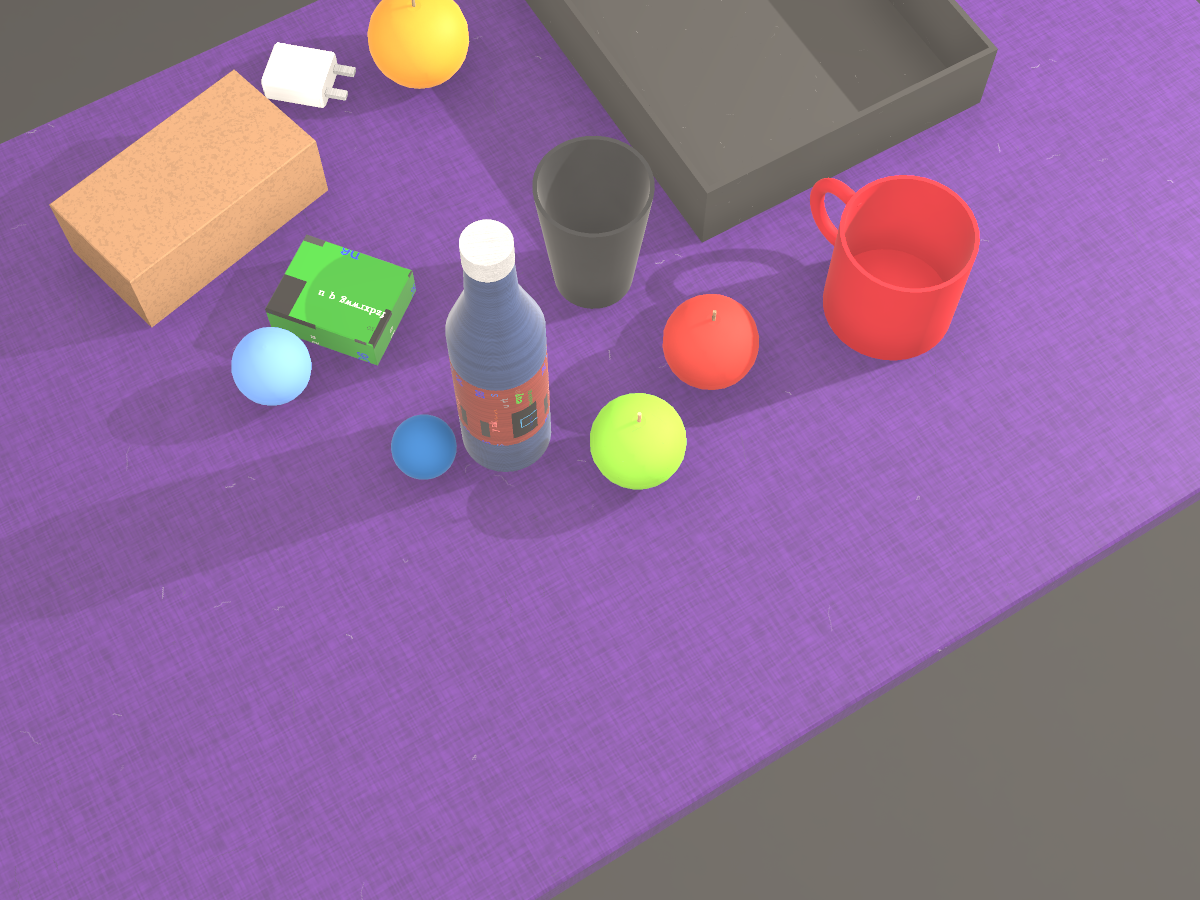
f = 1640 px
Operator: Width of the mug seen at (x=896, y=251) greater than 0.18 metres? Format: JSON
Robot: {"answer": false}
Operator: Width of the box seen at (x=341, y=299) greater than 0.04 metres? Format: JSON
Robot: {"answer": true}
Operator: Width of the ball seen at (x=271, y=366) greater than 0.03 metres? Format: JSON
Robot: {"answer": true}
Operator: Which has the larger distance to the camera, the bottle or the box seen at (x=341, y=299)? Format: JSON
Robot: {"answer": "box"}
